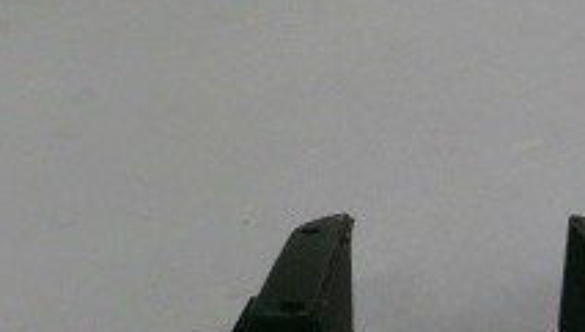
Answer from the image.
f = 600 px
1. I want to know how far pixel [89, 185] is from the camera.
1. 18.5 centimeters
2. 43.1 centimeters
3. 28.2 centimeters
1
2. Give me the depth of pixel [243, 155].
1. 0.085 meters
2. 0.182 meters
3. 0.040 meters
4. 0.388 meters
2
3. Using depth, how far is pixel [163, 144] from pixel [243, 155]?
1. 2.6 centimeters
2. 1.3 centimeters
1
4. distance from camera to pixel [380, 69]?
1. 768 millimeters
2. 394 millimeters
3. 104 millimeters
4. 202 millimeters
4
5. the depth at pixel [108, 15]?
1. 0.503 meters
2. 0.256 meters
2
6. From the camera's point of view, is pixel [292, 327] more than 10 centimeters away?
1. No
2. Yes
1
